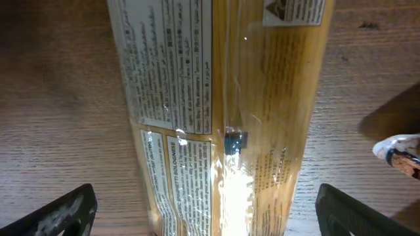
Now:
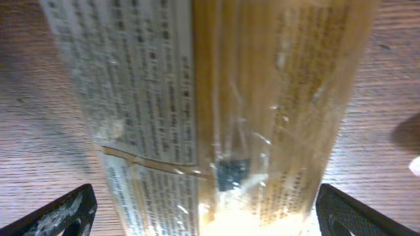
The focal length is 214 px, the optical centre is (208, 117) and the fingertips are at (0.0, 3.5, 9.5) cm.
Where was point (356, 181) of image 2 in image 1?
[335, 167]
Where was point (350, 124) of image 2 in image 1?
[325, 117]
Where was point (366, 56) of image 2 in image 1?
[332, 65]
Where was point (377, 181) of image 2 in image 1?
[352, 166]
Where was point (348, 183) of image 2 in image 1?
[329, 169]
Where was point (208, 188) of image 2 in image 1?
[218, 153]
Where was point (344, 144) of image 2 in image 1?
[323, 134]
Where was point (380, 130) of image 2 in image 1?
[349, 123]
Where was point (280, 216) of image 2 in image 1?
[271, 184]
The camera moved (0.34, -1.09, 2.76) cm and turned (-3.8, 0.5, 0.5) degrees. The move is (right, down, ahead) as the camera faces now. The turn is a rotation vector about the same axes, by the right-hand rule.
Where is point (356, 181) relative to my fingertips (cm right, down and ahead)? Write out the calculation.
Same point in image 1: (335, 167)
Lens distortion: small
Corrected for the turn = (335, 167) rotated by (3.8, -0.5, -0.5) degrees = (331, 151)
Shift in y = 151 − 181 = -30 px
Pixels from centre = 151 − 117 = 34 px
Depth = (focal length × move down − pixels from centre × move ahead) ÷ shift = (214 × (-1.09) − 34 × 2.76) ÷ (-30) = (-233.26 − 93.84) ÷ (-30) = -327.1 ÷ (-30) = 10.9 cm
Right of the camera = (x − centre x) × depth ÷ focal length = (356 − 208) × 10.9 ÷ 214 = 7.5 cm
Down from the camera = (y − centre y) × depth ÷ focal length = (181 − 117) × 10.9 ÷ 214 = 3.3 cm
Offset = (right, down, depth) − fingertips = (7.5, 3.3, 10.9) − (0.0, 3.5, 9.5) = (7.5, -0.2, 1.4) cm
Would the fingertips close on that exact spot? no
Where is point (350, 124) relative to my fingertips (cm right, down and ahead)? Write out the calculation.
Same point in image 1: (325, 117)
Lens distortion: small
Corrected for the turn = (325, 117) rotated by (3.8, -0.5, -0.5) degrees = (323, 102)
Shift in x = 323 − 350 = -27 px
Pixels from centre = 323 − 208 = 115 px
Depth = (focal length × move right − pixels from centre × move ahead) ÷ shift = (214 × 0.34 − 115 × 2.76) ÷ (-27) = (72.76 − 317.4) ÷ (-27) = -244.64 ÷ (-27) = 9.1 cm
Right of the camera = (x − centre x) × depth ÷ focal length = (350 − 208) × 9.1 ÷ 214 = 6.0 cm
Down from the camera = (y − centre y) × depth ÷ focal length = (124 − 117) × 9.1 ÷ 214 = 0.3 cm
Offset = (right, down, depth) − fingertips = (6.0, 0.3, 9.1) − (0.0, 3.5, 9.5) = (6.0, -3.2, -0.4) cm
Would the fingertips close on that exact spot? no
